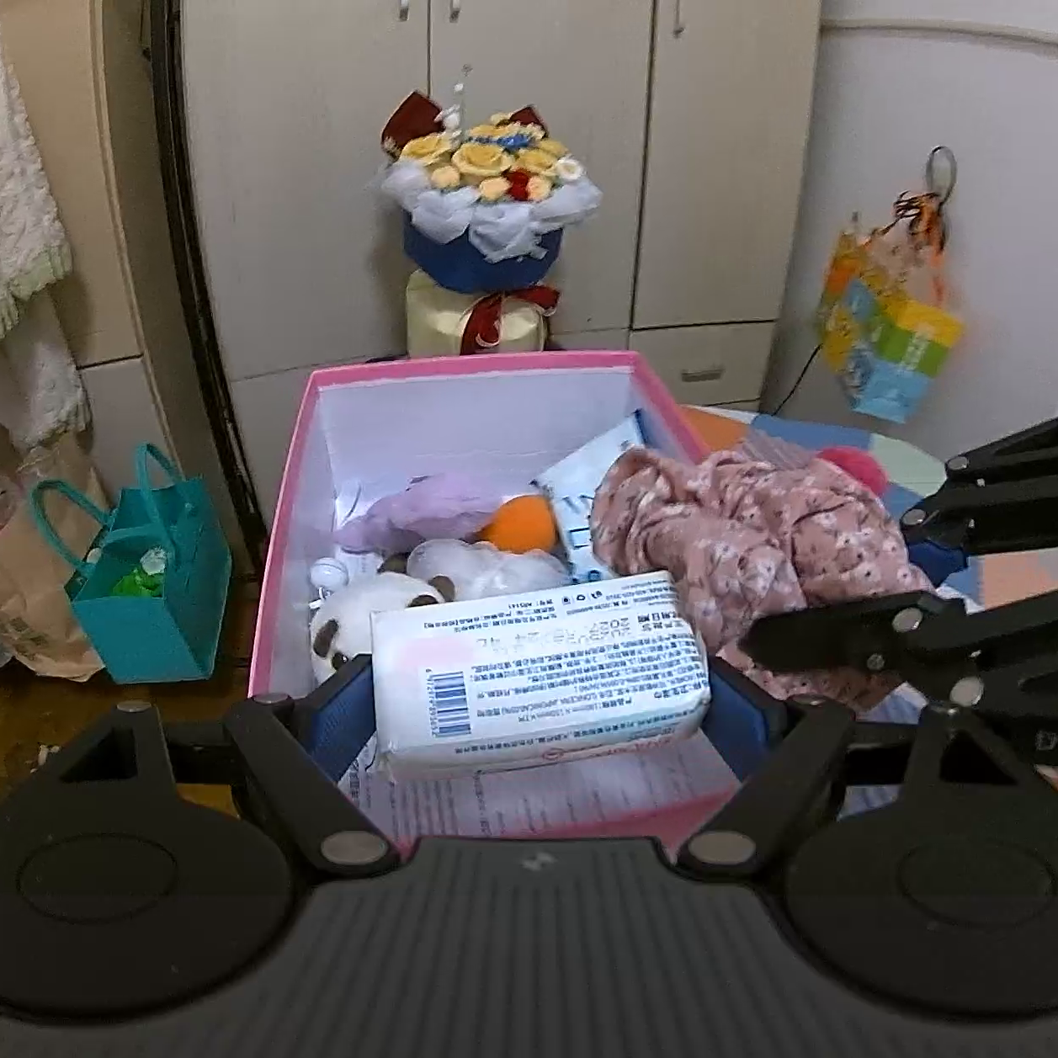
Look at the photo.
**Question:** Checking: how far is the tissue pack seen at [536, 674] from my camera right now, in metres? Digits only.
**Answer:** 0.131

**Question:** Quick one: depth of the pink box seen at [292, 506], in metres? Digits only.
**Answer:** 0.276

